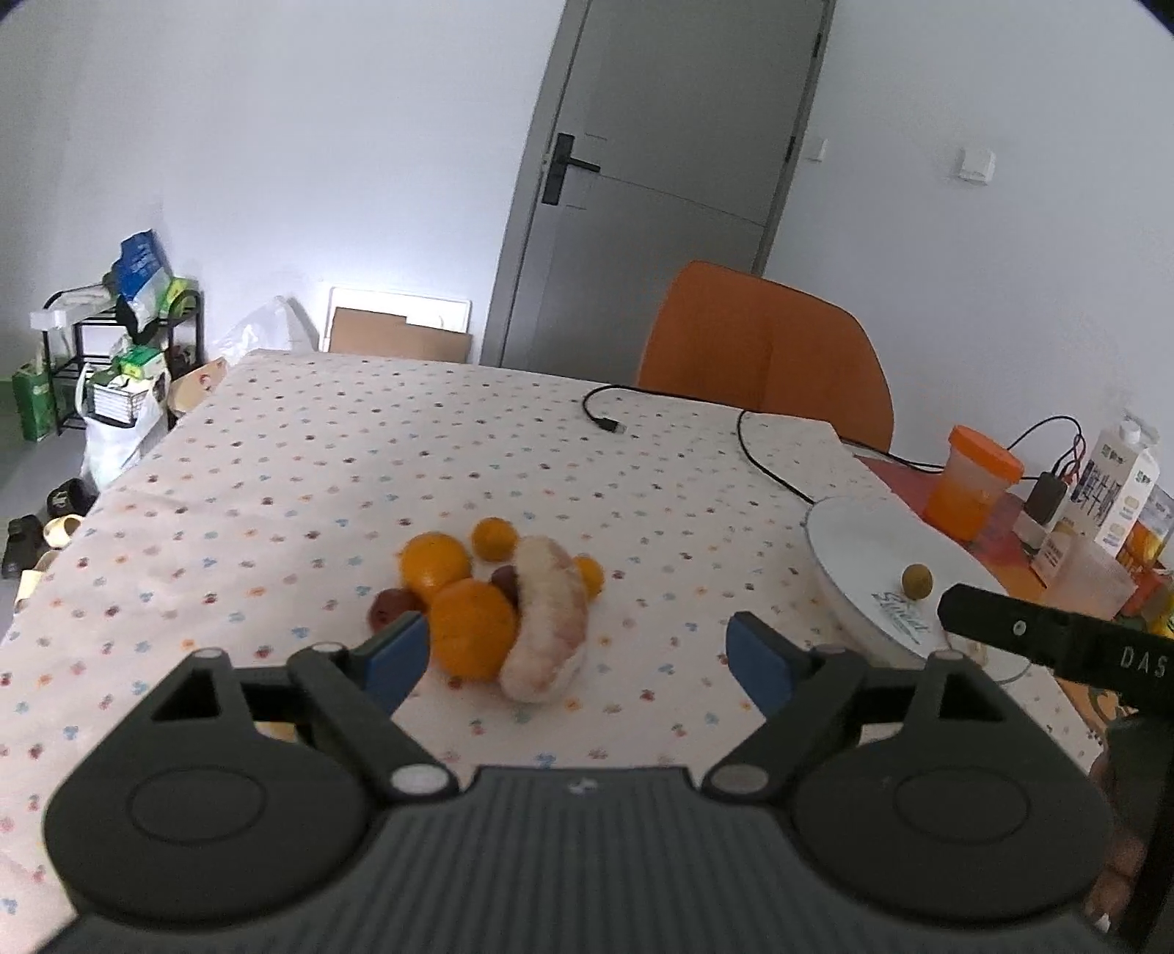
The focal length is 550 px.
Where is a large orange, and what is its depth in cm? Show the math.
Pixel: (470, 617)
Edges: (459, 676), (483, 582)
Size in the image = √((483 − 459)² + (676 − 582)²) = 97 px
Real size ≈ 4.2 cm
Distance from the camera = focal length × real size ÷ size in the image = 550 × 4.2 ÷ 97 = 23.8 cm
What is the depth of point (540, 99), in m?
1.326
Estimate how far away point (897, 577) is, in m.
0.382
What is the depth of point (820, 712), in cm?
7.4
